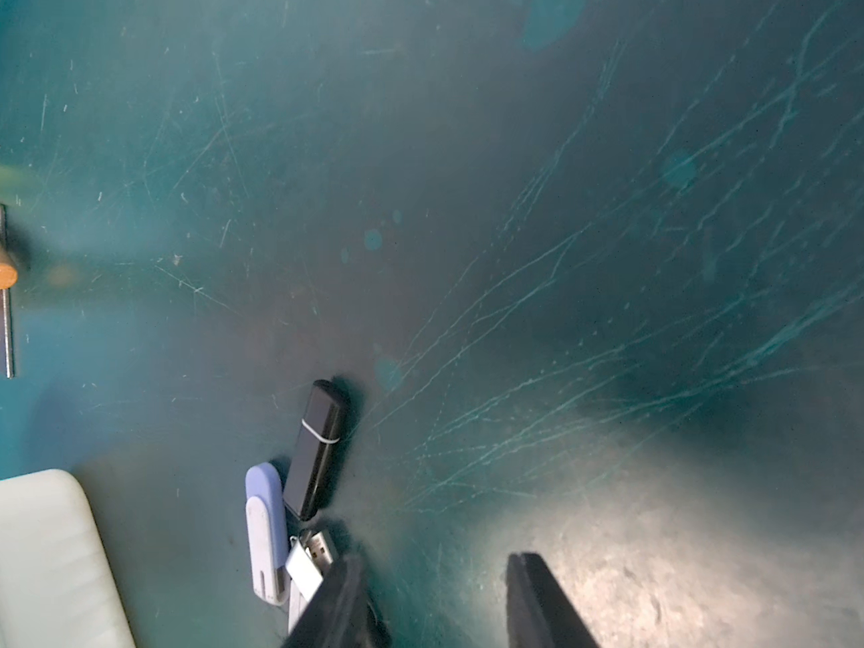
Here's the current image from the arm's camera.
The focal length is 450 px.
Operator: I need to know whether the dark flash drive is less than 5 cm from the hand's fingertips.
Robot: nope
